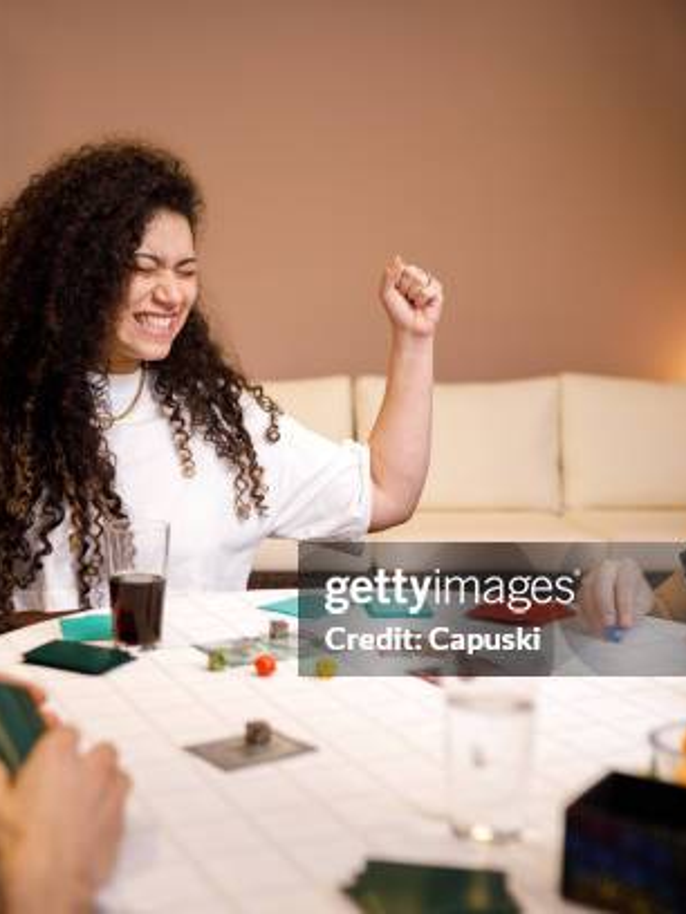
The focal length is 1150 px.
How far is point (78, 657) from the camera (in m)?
1.30
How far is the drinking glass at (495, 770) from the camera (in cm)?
86.8
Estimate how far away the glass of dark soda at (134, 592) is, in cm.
136.9
